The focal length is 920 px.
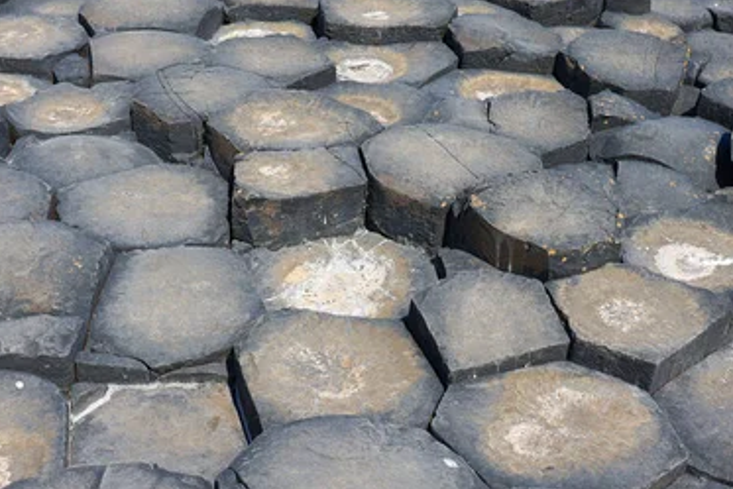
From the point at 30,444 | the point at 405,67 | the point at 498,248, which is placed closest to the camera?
the point at 30,444

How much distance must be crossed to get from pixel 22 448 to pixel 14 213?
3.09ft

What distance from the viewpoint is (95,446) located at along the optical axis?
2.17 meters

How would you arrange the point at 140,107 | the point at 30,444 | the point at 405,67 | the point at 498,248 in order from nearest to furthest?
the point at 30,444 < the point at 498,248 < the point at 140,107 < the point at 405,67

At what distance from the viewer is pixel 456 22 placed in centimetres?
412

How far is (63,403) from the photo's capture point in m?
2.23

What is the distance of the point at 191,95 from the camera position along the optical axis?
3.40 metres

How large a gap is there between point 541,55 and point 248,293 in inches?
77.5

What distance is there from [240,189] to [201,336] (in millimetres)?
574

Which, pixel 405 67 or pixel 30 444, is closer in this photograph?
pixel 30 444

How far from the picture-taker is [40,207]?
286cm

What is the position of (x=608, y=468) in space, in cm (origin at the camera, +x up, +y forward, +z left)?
(-50, 202, -54)

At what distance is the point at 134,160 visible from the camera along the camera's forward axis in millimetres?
3214

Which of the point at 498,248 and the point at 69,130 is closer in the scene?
the point at 498,248

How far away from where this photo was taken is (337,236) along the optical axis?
294 cm

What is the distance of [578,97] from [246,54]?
1.36 meters

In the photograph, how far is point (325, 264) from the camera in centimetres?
281

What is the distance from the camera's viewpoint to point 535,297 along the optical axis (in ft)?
8.09

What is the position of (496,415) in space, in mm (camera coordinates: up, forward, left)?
(-408, 2163, -309)

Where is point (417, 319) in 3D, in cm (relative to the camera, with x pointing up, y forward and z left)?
(-20, 241, -14)

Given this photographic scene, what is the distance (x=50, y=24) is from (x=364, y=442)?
2875 mm

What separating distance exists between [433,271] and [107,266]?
0.94 metres

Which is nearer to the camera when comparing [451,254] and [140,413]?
[140,413]
